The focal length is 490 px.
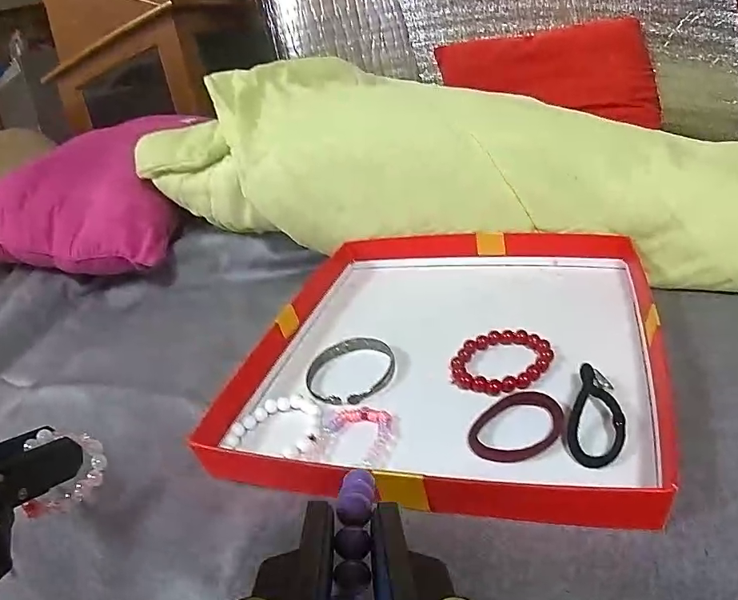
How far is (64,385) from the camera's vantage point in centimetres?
42.0

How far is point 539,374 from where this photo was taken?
11.06 inches

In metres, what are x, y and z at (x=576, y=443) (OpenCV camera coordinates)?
(0.107, 0.069, 0.226)

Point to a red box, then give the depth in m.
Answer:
(450, 497), 0.212 m

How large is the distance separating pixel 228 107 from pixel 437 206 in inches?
11.25

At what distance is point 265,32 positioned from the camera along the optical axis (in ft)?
3.30

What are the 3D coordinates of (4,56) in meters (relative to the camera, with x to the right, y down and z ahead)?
(-3.030, -2.298, 2.999)

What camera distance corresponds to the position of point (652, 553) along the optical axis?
17.2cm

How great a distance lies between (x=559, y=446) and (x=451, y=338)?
4.95 inches

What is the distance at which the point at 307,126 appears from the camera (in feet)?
1.56

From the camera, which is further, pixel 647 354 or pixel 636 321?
pixel 636 321

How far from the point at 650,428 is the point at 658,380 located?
28 mm

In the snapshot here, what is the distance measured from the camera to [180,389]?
1.212 feet

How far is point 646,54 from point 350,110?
2.193 feet

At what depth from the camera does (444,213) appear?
0.43 m

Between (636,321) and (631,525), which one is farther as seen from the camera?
(636,321)

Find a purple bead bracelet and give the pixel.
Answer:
[357,516]

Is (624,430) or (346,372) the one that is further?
(346,372)

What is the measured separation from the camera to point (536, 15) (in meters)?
0.81
